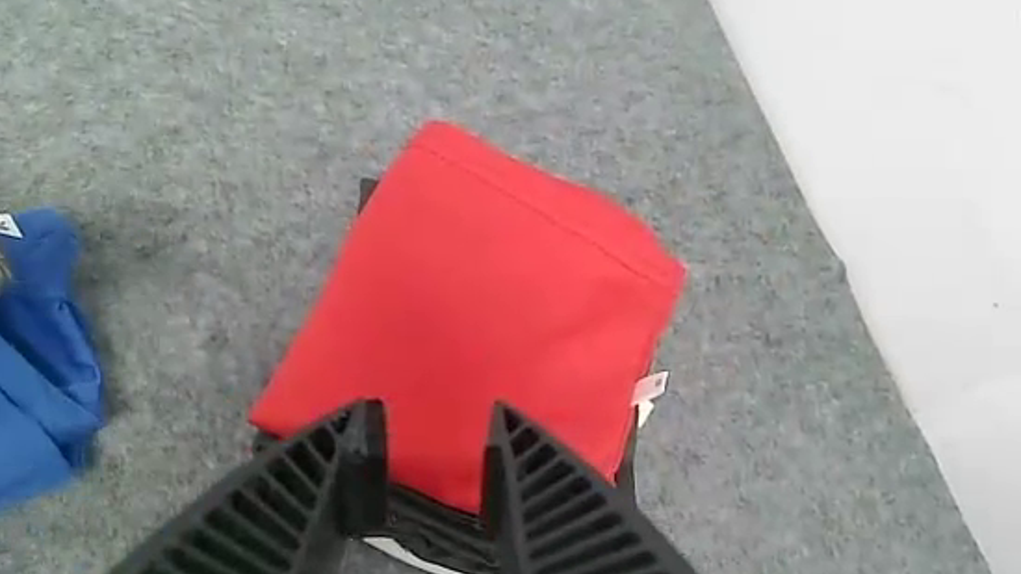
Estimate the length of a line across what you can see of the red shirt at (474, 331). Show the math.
Physical span ≈ 13.6 cm
Edges: (334, 266), (632, 404)
Span in the image = √((632 − 334)² + (404 − 266)²) = 328 px
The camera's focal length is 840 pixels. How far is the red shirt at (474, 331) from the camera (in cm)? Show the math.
Depth = focal length × physical span / span in the image = 840 × 13.6 / 328 = 34.8 cm
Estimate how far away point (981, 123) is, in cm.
43.2
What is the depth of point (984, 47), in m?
0.426
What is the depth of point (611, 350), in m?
0.359
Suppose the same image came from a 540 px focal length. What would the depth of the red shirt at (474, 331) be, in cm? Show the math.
Depth = focal length × physical span / span in the image = 540 × 13.6 / 328 = 22.4 cm
